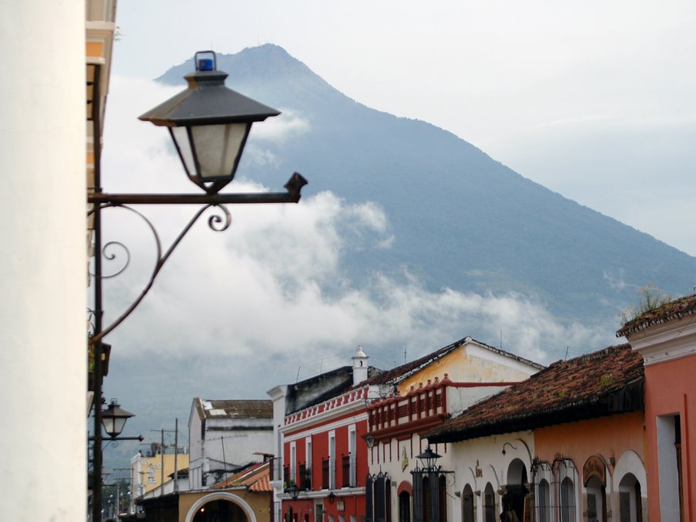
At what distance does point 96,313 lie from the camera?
9.69 metres

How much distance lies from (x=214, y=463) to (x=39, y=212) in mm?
62412

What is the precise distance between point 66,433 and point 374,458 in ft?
109

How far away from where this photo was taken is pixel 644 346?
1608 centimetres

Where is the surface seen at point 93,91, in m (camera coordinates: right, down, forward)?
(-1.55, -1.03, 7.49)

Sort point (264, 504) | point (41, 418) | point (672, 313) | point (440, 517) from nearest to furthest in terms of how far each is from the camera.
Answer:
point (41, 418) → point (672, 313) → point (440, 517) → point (264, 504)

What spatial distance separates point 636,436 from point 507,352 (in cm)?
1864

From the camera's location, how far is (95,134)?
757cm

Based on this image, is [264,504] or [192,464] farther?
[192,464]

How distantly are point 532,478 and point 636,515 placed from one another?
4.72 metres

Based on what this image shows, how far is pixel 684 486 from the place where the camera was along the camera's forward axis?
14802 millimetres

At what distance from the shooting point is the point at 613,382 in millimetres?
17600

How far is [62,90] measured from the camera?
2.90 m

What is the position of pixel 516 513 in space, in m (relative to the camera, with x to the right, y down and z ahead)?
(3.16, 4.75, 23.04)

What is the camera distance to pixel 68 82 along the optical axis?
2.92m

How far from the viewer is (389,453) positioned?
111 feet

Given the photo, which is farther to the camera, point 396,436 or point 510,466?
point 396,436

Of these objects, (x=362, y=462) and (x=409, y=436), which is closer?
(x=409, y=436)

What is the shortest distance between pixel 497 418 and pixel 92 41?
47.2 ft

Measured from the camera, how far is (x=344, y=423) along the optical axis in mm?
39313

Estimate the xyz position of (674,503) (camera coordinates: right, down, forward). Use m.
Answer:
(4.17, 3.10, 15.65)

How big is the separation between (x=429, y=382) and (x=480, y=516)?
6.65m

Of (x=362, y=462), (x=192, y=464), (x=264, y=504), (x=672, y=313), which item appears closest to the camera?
(x=672, y=313)
